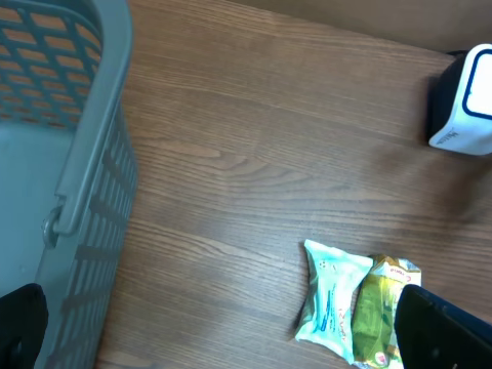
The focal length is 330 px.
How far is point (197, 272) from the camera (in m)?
0.435
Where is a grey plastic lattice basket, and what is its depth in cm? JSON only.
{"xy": [12, 164], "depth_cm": 45.6}
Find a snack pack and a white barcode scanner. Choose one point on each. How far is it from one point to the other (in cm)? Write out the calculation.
Snack pack: at (340, 268), depth ~ 41.5 cm
White barcode scanner: at (475, 90), depth ~ 42.6 cm
Offset across the image ~ 28.8 cm
Depth offset = 42.6 - 41.5 = 1.1 cm
Total distance = sqrt(offset across the image**2 + depth offset**2) = sqrt(28.8**2 + 1.1**2) = 28.8 cm
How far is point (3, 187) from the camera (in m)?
0.449
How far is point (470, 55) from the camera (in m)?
0.424
